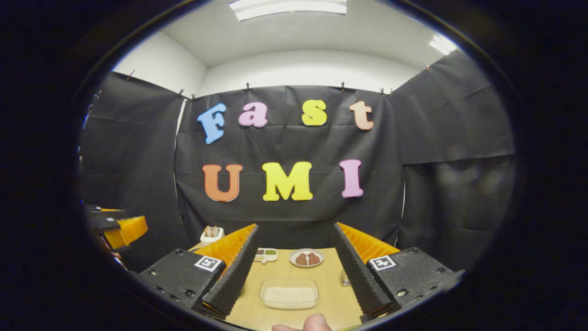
What distance is the surface at (359, 69) from the camera at? Answer in a sentence.

The surface at (359, 69) is at a depth of 1403mm.

I'm trying to tell which is farther from the camera, the surface at (383, 120) or the surface at (186, 138). Answer in a sentence.

Given the surface at (383, 120) and the surface at (186, 138), the farther one from the lens is the surface at (383, 120).

What is the Euclidean distance between the surface at (186, 138) and the surface at (302, 217)? Answer in a sentence.

The real-world distance between the surface at (186, 138) and the surface at (302, 217) is approximately 1092mm.

